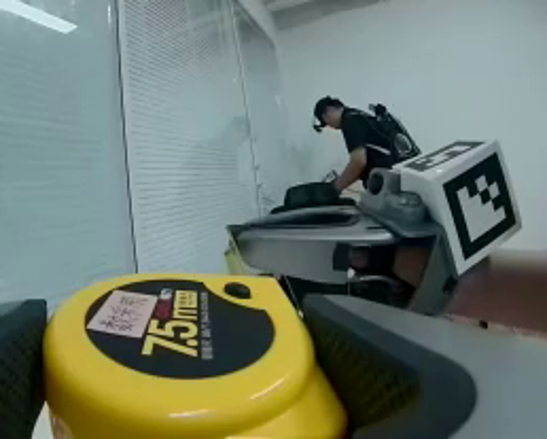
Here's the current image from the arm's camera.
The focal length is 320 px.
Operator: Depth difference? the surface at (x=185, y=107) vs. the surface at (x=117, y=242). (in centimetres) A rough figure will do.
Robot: 35 centimetres
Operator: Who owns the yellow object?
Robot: Can't tell from the photo.
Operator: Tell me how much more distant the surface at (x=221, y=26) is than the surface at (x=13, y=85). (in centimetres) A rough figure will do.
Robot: 108 centimetres
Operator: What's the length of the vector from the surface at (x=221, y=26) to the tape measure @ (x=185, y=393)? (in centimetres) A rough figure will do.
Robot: 186 centimetres
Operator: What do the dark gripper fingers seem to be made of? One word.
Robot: Plastic
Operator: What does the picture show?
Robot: A yellow and black tape measure is held between dark gripper jaws, with a person in dark clothes and a cap bending over in a white room behind it.
